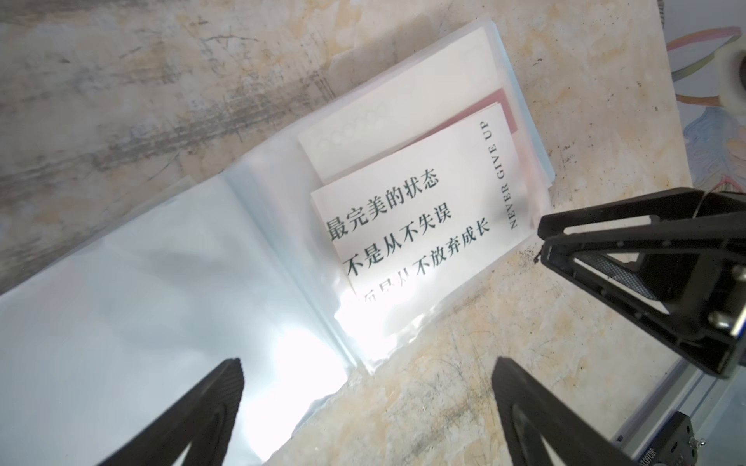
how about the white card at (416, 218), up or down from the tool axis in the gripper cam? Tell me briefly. Move up in the image.
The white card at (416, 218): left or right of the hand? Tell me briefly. I'd say right.
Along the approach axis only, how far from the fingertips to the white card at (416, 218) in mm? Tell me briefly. 82 millimeters from the fingertips.
